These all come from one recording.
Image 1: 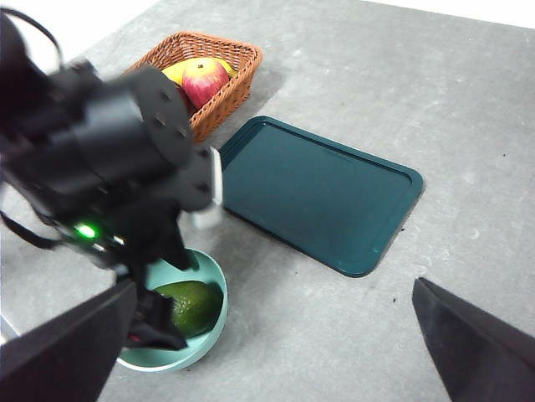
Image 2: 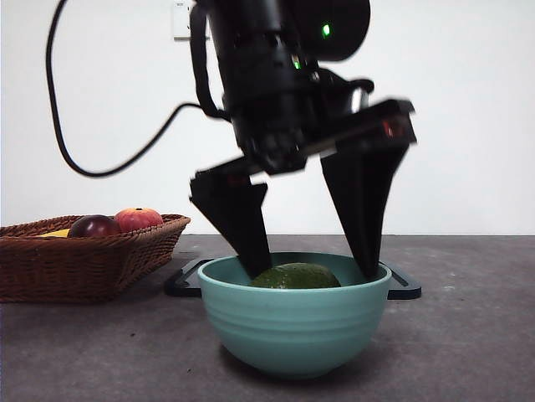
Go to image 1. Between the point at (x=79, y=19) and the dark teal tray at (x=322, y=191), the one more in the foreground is the dark teal tray at (x=322, y=191).
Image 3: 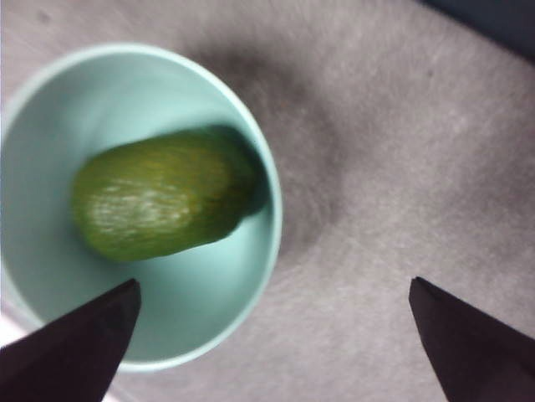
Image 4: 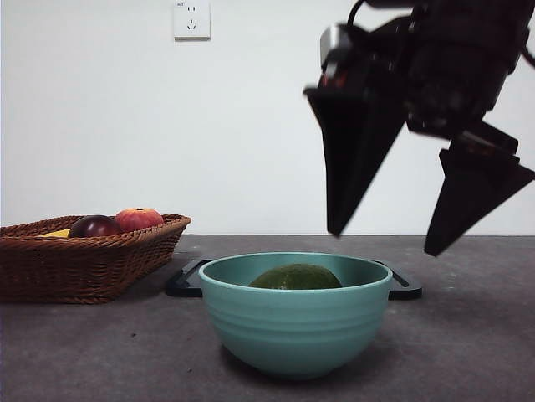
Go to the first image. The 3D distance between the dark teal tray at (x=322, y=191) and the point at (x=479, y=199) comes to 7 inches.
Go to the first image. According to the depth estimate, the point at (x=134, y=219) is 10 inches from the camera.
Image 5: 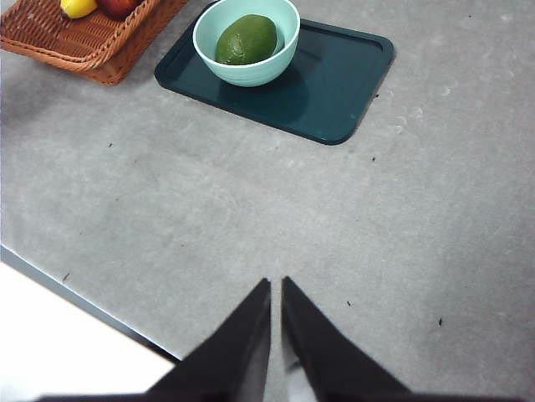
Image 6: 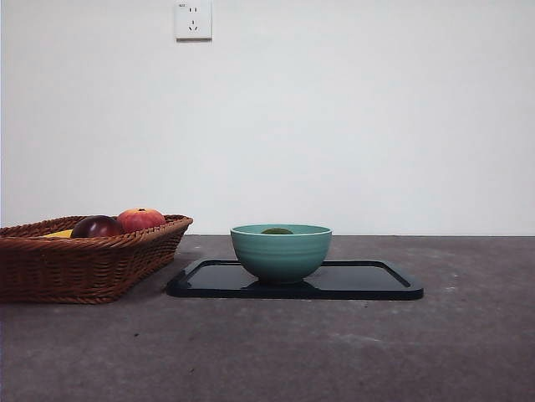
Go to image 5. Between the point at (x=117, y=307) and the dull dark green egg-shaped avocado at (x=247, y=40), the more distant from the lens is the dull dark green egg-shaped avocado at (x=247, y=40).
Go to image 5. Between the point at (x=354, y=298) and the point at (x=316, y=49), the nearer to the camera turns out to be the point at (x=354, y=298).
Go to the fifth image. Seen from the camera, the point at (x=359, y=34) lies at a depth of 18 inches.
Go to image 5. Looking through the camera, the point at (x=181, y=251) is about 14 inches away.
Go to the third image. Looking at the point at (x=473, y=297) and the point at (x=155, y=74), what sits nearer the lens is the point at (x=155, y=74).
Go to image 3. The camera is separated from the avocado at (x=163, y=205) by 6 inches.
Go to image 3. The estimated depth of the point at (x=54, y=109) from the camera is 6 inches.
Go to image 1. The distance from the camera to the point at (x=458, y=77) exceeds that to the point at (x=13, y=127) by 14 inches.
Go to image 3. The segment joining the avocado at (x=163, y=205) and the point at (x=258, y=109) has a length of 3 inches.
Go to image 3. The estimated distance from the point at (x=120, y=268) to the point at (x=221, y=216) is 3 inches.
